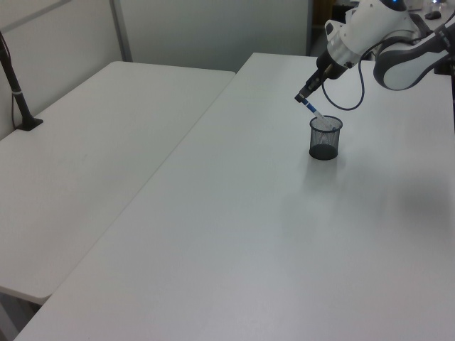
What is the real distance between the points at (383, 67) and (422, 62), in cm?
7.7
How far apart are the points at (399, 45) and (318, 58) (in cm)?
21.1
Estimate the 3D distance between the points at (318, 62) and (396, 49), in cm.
20.5
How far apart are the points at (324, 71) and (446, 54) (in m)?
0.281
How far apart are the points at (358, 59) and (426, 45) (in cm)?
17.3
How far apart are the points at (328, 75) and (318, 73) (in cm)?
2.6
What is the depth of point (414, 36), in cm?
95.7
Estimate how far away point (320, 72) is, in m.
1.084
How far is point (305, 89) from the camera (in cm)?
111.9
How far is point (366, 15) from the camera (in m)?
0.941
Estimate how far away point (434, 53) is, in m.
0.885
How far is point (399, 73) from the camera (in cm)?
92.2
